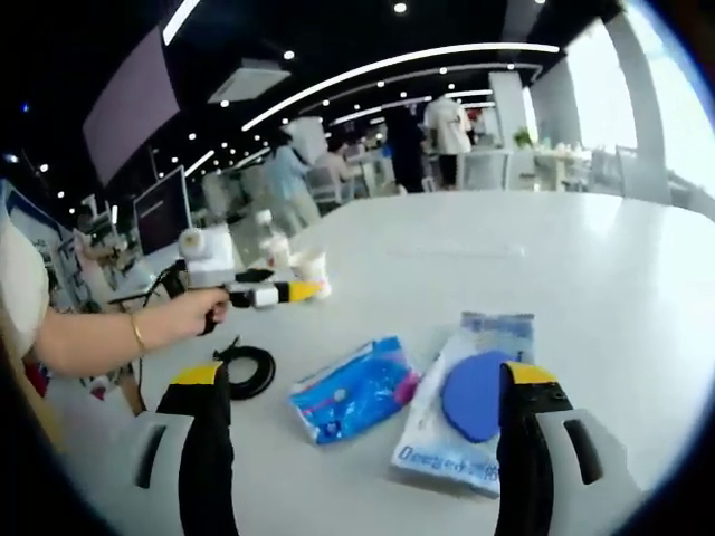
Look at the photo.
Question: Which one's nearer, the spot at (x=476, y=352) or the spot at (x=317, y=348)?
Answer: Should be the spot at (x=476, y=352).

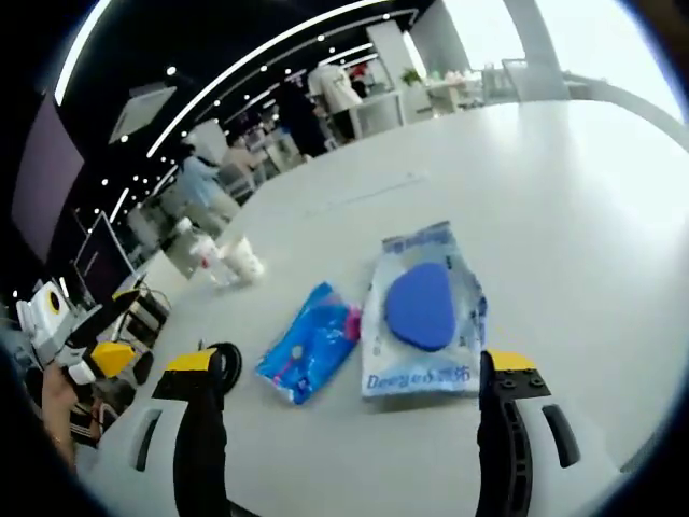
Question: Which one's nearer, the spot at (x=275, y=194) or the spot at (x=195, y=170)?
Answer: Should be the spot at (x=275, y=194).

